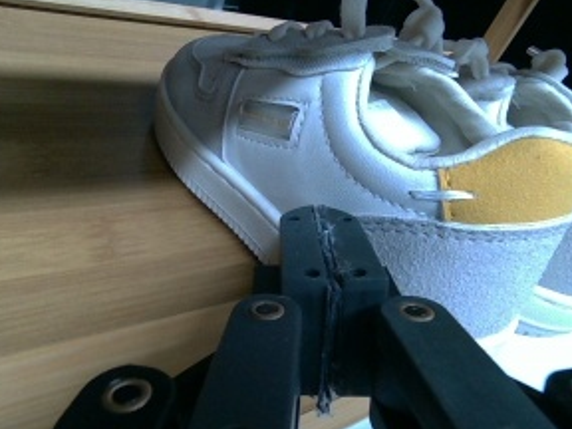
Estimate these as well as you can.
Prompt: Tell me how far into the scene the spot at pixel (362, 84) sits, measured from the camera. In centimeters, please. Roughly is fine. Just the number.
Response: 11

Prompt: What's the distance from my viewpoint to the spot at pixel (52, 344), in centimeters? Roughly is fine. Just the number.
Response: 10

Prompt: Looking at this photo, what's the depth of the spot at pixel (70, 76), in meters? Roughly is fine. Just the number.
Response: 0.18

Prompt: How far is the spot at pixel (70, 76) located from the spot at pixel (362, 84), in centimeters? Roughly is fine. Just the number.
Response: 14

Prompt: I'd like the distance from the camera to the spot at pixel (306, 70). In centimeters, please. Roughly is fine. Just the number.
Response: 12

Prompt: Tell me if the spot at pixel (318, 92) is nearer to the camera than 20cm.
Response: Yes.

